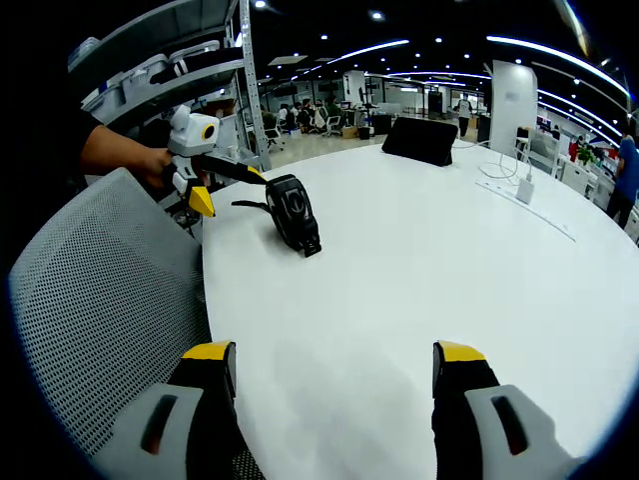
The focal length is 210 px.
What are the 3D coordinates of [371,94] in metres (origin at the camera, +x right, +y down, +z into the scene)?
(1.248, -4.197, 4.713)

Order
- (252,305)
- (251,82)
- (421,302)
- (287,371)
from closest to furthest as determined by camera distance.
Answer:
(287,371) < (421,302) < (252,305) < (251,82)

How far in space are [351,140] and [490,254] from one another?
176.54 inches

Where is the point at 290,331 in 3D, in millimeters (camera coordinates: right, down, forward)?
(-35, 80, 186)

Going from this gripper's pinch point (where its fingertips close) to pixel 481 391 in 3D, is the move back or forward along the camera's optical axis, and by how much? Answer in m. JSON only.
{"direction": "back", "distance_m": 0.075}

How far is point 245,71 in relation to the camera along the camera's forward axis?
2.337ft

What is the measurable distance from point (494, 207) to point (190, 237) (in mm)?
576

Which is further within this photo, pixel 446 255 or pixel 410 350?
pixel 446 255

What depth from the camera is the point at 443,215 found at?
31.1 cm

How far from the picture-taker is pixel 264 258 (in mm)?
275

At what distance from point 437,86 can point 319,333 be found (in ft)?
23.778

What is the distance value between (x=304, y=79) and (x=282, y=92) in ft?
2.520

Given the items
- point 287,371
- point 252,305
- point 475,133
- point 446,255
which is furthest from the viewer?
point 475,133

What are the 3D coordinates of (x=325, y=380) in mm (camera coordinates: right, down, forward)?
(-1, 108, 146)

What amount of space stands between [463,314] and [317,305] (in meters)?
0.151

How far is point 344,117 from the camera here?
14.413ft

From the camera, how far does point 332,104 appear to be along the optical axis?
14.495ft

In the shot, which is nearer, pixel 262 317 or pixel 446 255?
pixel 262 317

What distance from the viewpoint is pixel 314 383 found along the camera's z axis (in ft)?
0.473

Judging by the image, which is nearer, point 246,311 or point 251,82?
point 246,311

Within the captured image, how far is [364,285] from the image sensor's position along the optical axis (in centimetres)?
22.2

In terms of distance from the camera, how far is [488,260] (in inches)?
8.68

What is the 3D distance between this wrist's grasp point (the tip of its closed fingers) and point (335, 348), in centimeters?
5.1

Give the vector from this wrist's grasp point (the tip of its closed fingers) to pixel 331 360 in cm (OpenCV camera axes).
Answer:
(0.0, 3.4, 3.4)

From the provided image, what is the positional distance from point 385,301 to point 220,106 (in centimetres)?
136.9

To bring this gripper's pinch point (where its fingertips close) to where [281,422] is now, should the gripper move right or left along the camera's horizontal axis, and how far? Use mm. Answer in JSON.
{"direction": "left", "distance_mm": 39}

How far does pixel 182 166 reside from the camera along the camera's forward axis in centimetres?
24.0
